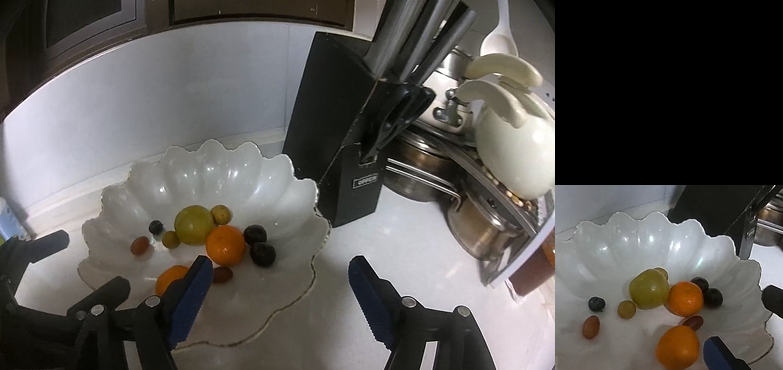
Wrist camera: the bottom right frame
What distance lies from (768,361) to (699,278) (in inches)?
6.04

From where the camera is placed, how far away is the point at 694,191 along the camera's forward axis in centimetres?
31.6

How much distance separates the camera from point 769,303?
137 millimetres

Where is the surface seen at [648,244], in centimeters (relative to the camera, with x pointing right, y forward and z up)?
(-3.2, 31.1, 5.2)

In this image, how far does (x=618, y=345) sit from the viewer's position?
0.20 m

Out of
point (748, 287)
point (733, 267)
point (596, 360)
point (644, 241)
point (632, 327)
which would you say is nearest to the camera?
point (596, 360)

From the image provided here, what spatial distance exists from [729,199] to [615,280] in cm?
21.3

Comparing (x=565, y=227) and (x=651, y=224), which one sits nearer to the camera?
(x=565, y=227)

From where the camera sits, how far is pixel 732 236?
12.19 inches

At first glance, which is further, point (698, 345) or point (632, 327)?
point (632, 327)

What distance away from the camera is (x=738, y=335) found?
210 millimetres

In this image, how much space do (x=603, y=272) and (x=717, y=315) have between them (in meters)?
0.17

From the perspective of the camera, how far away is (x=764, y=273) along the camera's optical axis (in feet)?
1.21

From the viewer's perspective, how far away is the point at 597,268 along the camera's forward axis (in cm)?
26.7

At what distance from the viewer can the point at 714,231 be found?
325mm

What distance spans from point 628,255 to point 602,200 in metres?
0.10

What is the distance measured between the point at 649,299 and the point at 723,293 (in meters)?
0.11

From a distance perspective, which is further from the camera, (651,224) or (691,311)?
(651,224)

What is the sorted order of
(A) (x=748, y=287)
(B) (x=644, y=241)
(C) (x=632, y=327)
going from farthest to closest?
(B) (x=644, y=241)
(A) (x=748, y=287)
(C) (x=632, y=327)

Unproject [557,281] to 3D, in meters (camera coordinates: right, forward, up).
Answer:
(-0.133, 0.209, -0.004)

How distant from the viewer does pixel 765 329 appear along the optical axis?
7.45 inches

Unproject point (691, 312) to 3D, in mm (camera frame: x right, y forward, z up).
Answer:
(28, 238, -42)

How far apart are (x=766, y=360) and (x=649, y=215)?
0.925 ft
